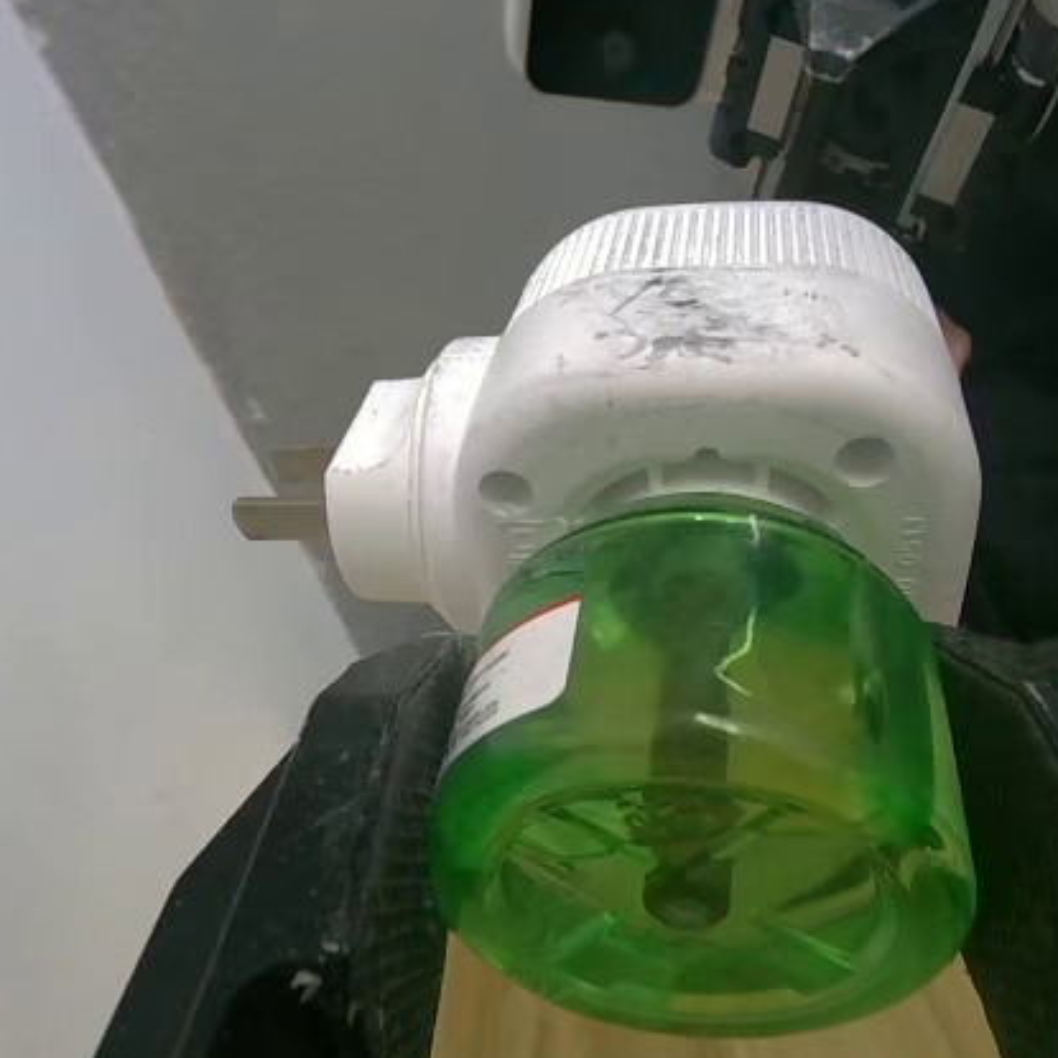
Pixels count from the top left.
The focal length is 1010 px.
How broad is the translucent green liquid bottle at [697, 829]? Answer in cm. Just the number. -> 3.9
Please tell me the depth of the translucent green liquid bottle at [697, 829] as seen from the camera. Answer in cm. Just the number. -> 7.0
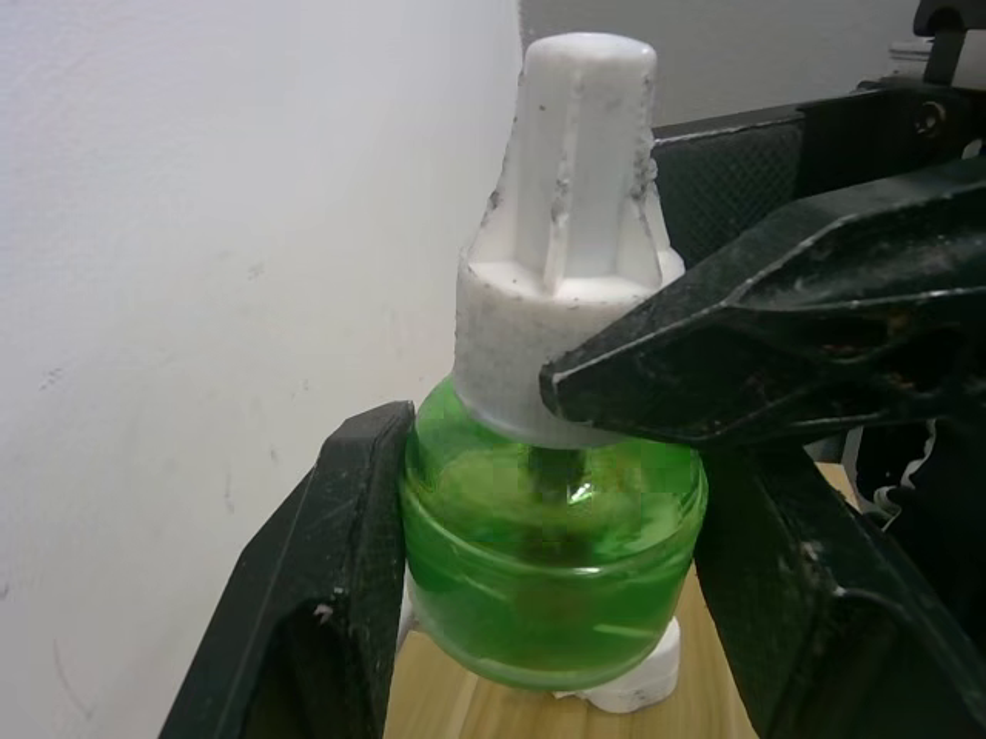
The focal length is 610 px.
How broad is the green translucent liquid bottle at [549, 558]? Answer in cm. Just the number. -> 3.5
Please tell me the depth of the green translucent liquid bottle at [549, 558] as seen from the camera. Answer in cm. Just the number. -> 6.8
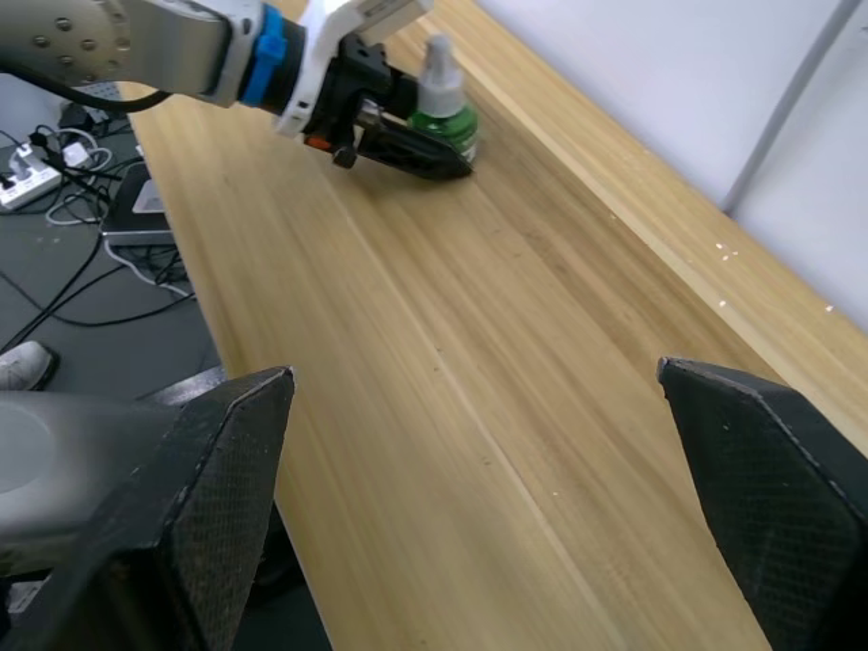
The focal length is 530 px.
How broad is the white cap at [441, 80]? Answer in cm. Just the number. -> 2.6
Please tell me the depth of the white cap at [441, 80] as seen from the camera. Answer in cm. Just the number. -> 31.5
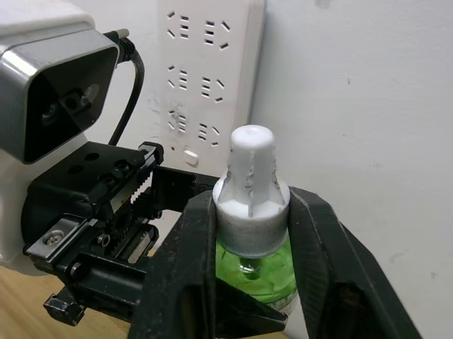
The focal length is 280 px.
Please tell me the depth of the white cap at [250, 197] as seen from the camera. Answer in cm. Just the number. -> 8.4
